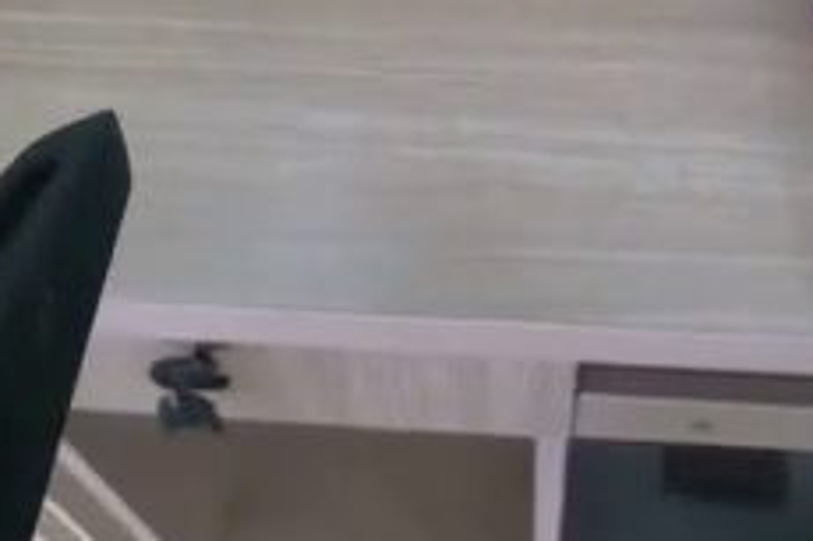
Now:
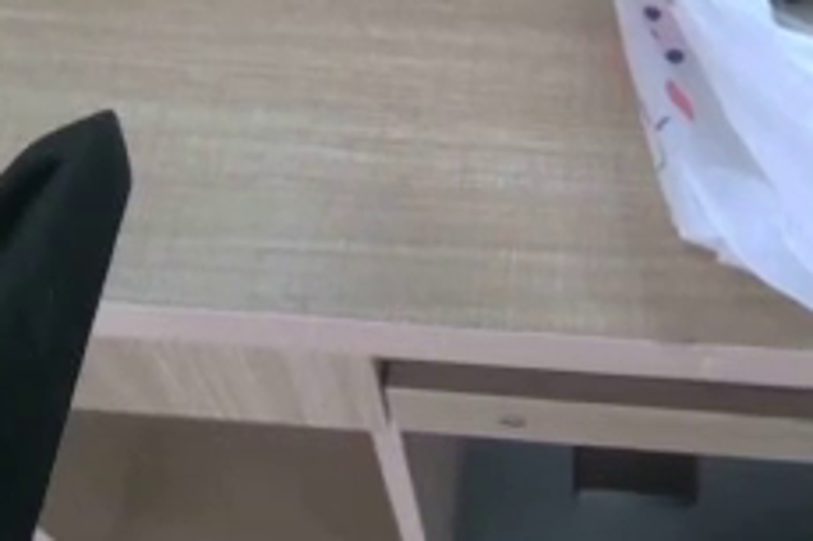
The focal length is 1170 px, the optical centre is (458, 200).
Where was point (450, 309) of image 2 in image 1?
[688, 315]
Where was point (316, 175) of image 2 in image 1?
[533, 182]
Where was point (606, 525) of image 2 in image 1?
[701, 528]
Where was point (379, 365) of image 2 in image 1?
[580, 372]
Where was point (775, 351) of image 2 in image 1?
out of view
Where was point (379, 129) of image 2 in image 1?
[591, 135]
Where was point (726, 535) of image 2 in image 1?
out of view
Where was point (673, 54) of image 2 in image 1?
out of view
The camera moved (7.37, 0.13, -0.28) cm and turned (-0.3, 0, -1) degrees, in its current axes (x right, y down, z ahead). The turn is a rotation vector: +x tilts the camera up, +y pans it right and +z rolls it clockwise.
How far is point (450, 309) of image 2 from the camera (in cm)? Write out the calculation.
Same point in image 1: (688, 315)
Lens distortion: small
Without the rotation = (688, 315) rotated by (0.3, 0, 1) degrees = (686, 313)
Parallax in x = 686 - 450 = 236 px
Pixels from centre = 686 - 458 = 228 px
Depth = (focal length * move right - pixels from centre * move ahead) / parallax = (1170 * 7.37 - 228 * (-0.28)) / 236 = (8622.9 - (-63.84)) / 236 = 8686.74 / 236 = 36.8 cm
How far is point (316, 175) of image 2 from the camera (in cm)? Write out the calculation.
Same point in image 1: (533, 182)
Lens distortion: small
Without the rotation = (533, 182) rotated by (0.3, 0, 1) degrees = (533, 177)
Parallax in x = 533 - 316 = 217 px
Pixels from centre = 533 - 458 = 75 px
Depth = (focal length * move right - pixels from centre * move ahead) / parallax = (1170 * 7.37 - 75 * (-0.28)) / 217 = (8622.9 - (-21)) / 217 = 8643.9 / 217 = 39.8 cm
